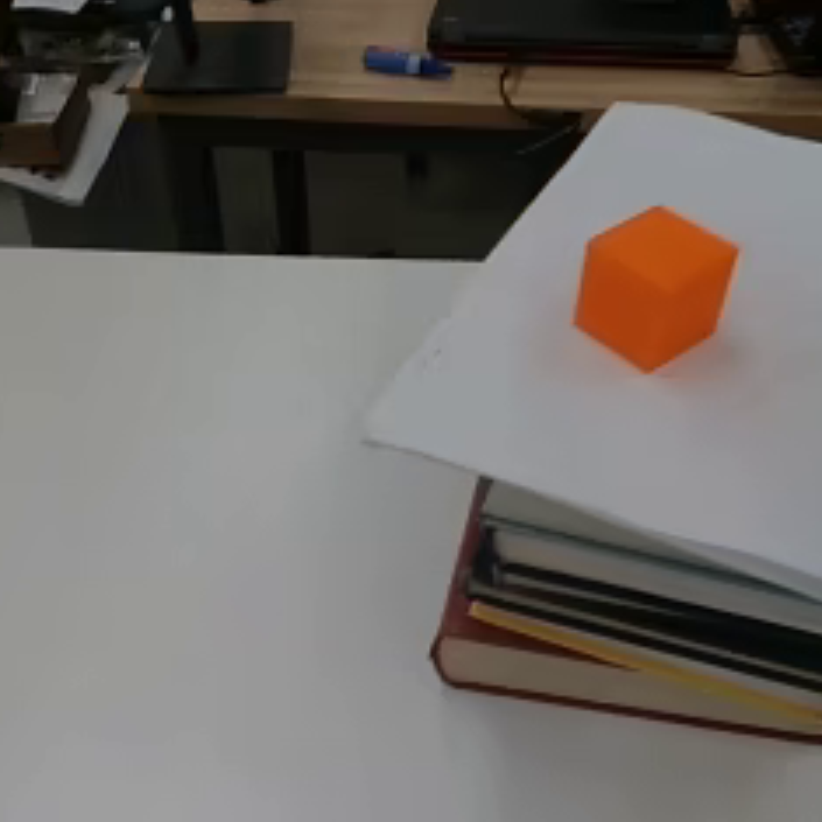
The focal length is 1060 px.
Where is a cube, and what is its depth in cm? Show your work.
Position in the image: (659, 271)
Edge pixels: (586, 255), (718, 321)
Span in the image = √((718 - 586)² + (321 - 255)²) = 148 px
Real span ≈ 5.8 cm
Distance = focal length × real span / span in the image = 1060 × 5.8 / 148 = 41.5 cm
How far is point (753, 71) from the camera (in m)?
1.21
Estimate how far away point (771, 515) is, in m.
0.35
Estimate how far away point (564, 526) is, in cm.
39.3
